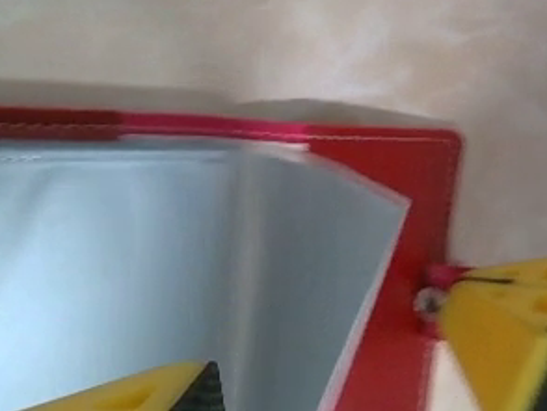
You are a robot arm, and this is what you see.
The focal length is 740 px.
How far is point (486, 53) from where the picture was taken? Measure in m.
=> Its depth is about 0.201 meters.
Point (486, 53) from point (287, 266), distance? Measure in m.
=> Around 0.088 meters.
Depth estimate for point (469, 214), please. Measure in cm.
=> 21.4 centimeters from the camera.
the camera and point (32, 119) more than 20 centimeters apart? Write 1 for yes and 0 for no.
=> 0
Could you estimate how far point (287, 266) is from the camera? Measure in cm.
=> 16.6 centimeters or so.
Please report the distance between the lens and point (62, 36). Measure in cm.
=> Looks like 13.8 centimeters.
